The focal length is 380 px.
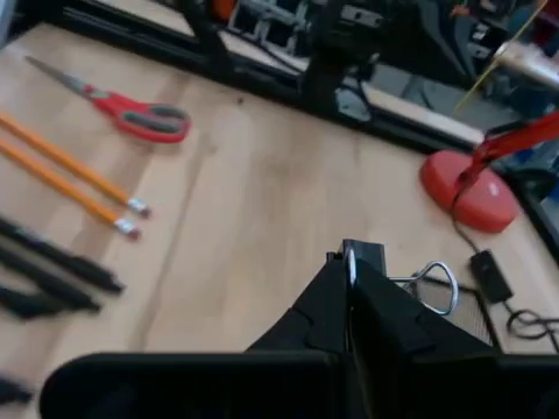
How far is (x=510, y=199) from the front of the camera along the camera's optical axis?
1.712 feet

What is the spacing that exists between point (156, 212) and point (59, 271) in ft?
0.290

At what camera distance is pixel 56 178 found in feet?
1.046

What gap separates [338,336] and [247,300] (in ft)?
0.802

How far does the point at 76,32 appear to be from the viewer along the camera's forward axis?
48.7cm

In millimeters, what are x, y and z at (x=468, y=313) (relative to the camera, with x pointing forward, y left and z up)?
(366, -191, -105)

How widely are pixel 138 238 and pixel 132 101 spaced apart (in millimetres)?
186

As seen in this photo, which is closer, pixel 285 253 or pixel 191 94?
pixel 285 253

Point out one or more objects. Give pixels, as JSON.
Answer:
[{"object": "small black binder clip", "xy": [358, 253]}]

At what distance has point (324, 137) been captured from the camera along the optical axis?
0.515 metres

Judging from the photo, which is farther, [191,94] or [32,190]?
[191,94]

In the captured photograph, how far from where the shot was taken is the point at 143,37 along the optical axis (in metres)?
0.505

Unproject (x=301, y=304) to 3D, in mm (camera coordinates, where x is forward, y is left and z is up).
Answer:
(76, -4, -19)

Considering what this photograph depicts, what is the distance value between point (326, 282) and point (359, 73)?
0.503 m

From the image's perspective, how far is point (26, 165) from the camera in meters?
0.321

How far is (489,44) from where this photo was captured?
1.146 ft

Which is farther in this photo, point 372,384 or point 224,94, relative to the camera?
point 224,94

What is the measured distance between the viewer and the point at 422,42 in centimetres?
31.1
